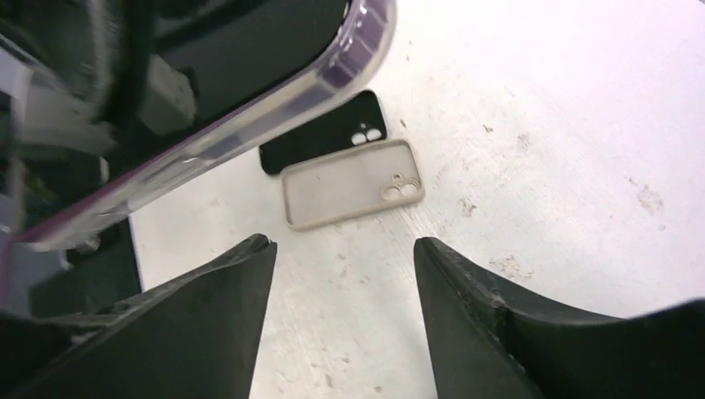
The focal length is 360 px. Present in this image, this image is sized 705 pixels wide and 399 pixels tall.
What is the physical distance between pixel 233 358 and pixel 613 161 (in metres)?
0.388

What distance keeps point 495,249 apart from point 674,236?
149 millimetres

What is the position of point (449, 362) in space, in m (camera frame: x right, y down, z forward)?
(0.029, 0.047, 0.104)

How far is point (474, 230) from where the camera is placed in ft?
1.143

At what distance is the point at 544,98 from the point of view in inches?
15.28

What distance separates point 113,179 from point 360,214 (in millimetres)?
299

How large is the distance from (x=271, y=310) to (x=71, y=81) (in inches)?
11.85

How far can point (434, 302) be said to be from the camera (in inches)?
4.77

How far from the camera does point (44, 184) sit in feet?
0.345

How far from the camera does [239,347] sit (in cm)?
10.7

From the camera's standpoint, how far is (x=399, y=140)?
15.65 inches

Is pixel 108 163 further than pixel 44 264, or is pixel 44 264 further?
pixel 44 264

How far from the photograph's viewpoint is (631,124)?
0.357m

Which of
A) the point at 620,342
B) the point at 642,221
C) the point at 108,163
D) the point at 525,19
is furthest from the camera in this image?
the point at 525,19

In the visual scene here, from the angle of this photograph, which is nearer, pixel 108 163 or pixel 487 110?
pixel 108 163

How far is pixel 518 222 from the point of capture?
1.124ft

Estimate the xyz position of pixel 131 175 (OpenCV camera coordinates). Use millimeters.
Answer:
(-52, -6, 86)
